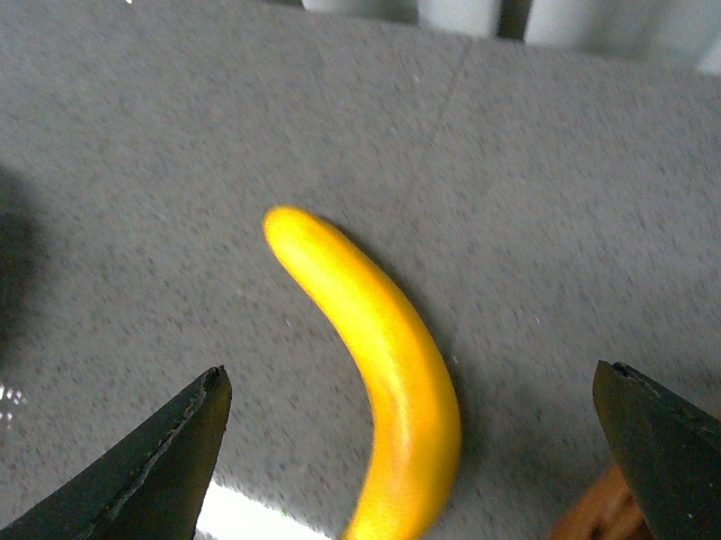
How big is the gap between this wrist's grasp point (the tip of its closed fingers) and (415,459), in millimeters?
111

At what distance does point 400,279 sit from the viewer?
263 millimetres

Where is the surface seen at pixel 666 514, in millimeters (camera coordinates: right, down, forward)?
(55, 43, 80)

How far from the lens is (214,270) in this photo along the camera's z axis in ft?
0.927

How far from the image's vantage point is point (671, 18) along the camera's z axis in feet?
0.970

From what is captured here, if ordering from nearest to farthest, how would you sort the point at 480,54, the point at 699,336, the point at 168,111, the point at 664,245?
the point at 699,336, the point at 664,245, the point at 480,54, the point at 168,111

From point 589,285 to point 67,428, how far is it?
310 millimetres

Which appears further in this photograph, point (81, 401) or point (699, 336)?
point (81, 401)

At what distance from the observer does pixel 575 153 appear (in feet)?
0.904

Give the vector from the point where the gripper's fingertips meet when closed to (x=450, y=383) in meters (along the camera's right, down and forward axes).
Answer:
(0.034, 0.028, 0.109)

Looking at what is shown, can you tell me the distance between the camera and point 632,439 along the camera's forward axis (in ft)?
0.283

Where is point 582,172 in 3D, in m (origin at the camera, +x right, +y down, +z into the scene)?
(0.134, -0.062, 0.270)

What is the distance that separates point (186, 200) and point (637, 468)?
293 millimetres

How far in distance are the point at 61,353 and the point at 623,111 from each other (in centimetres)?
38.6

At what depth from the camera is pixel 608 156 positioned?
0.891ft

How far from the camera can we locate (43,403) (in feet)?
0.880

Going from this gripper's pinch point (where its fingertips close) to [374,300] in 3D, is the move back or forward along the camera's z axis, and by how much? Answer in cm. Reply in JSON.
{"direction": "forward", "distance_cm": 11.8}

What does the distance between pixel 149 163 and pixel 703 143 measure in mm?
362

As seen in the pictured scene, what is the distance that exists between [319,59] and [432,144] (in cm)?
11.6

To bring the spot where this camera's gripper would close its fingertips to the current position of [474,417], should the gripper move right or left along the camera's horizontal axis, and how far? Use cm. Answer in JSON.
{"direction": "right", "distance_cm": 5.0}

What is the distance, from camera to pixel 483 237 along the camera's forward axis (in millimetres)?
265

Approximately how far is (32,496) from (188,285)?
144 mm

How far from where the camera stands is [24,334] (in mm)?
287

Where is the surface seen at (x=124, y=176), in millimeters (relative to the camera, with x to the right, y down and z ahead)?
(-171, -72, 321)

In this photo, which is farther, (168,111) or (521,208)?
(168,111)

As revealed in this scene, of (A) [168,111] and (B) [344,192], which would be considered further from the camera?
(A) [168,111]

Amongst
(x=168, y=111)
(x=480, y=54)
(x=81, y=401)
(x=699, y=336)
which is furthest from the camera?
(x=168, y=111)
